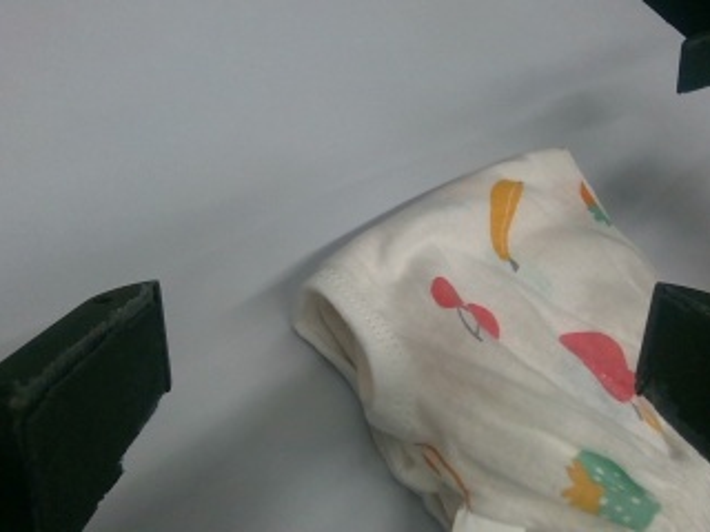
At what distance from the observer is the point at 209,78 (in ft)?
0.679

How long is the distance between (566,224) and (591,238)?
0.038 ft

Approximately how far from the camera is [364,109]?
228 mm

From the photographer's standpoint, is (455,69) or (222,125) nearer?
(222,125)

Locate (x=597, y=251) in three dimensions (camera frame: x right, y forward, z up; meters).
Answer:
(0.101, 0.198, 0.006)

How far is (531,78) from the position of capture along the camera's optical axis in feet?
0.958

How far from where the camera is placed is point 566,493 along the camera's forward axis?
12.5 cm

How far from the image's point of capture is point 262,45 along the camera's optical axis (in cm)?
22.9

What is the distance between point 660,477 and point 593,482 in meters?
0.027

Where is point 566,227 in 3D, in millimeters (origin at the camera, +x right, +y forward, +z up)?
(89, 202, 16)

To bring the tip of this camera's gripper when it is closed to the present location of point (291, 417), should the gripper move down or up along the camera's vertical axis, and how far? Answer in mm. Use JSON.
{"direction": "down", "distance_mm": 38}

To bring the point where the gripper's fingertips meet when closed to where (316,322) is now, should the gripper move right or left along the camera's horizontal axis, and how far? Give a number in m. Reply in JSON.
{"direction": "left", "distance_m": 0.023}

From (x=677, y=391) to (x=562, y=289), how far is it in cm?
11.3

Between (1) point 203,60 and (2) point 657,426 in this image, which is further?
(1) point 203,60

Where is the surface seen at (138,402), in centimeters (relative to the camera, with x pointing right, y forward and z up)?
(-3.5, 7.7, -2.2)

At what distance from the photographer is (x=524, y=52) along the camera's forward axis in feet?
1.005

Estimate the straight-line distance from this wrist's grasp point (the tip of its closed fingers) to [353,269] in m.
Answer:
0.037

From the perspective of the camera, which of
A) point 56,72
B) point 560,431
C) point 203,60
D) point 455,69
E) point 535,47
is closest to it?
point 560,431

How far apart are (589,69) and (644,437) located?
0.264m

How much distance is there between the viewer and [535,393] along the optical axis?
13.5 cm

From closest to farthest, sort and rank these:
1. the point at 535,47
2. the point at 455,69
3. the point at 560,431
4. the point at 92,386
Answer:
the point at 92,386 → the point at 560,431 → the point at 455,69 → the point at 535,47

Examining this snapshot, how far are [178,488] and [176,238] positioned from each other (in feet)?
0.259

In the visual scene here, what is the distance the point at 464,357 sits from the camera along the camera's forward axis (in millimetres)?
135

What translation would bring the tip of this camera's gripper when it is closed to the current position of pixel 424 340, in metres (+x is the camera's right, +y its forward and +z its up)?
(0.009, 0.022, -0.013)

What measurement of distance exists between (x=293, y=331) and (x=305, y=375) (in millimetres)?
15

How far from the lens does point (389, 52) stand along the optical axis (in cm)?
25.9

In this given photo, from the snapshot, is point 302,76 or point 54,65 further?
point 302,76
